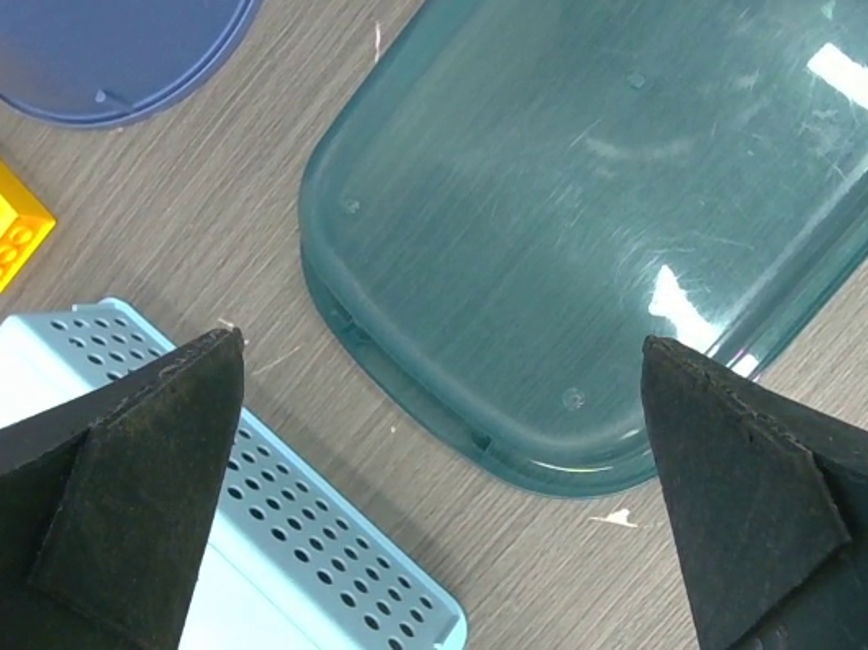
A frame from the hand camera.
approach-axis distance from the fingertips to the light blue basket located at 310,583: 11 mm
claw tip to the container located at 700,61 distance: 273 mm
